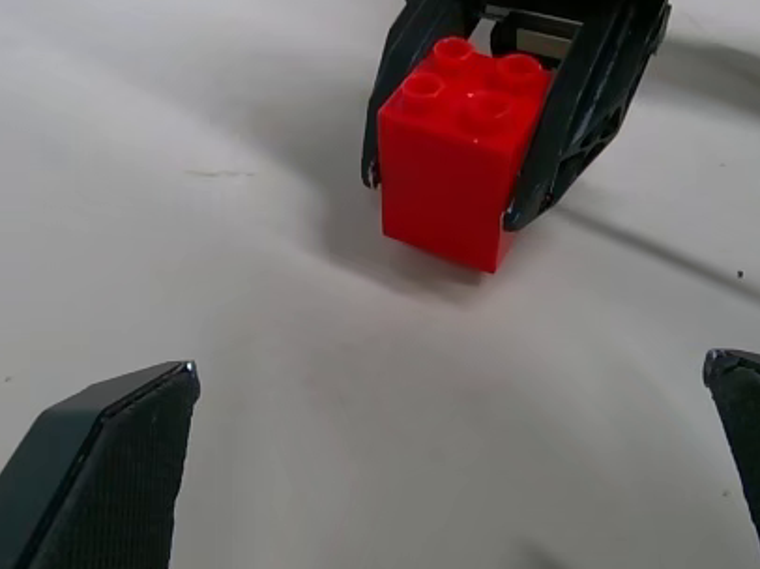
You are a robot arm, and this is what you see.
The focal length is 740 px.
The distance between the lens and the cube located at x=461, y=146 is 156 millimetres.
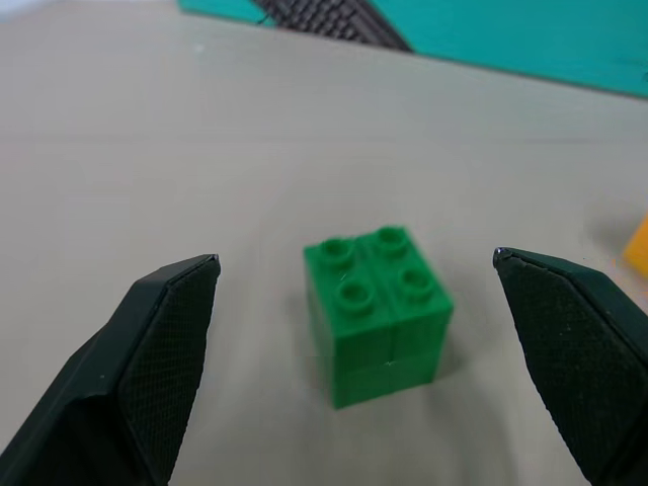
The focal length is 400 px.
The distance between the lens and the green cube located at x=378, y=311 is 101 millimetres.
